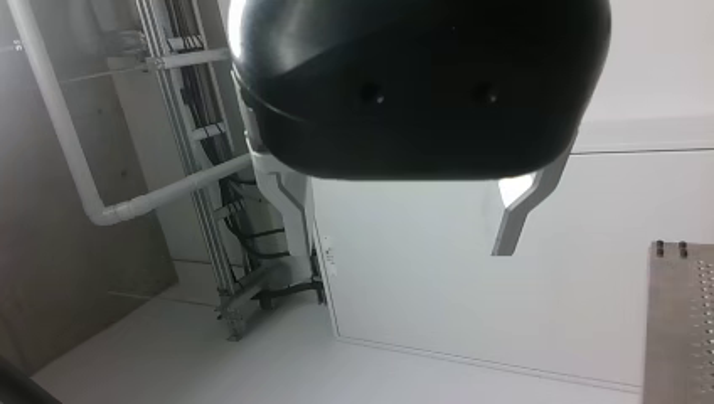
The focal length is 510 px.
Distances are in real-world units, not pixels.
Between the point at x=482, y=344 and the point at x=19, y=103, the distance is 1.94 m.
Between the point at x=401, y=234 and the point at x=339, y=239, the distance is 0.24 m.
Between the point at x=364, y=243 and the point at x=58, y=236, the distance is 1.37 m.
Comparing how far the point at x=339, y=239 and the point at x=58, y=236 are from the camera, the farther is the point at x=58, y=236.
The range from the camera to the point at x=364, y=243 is 1.67 m.
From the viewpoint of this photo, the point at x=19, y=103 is 1.99 m away.
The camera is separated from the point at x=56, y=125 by 1.42 m.
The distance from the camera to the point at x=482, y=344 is 1.60 m.
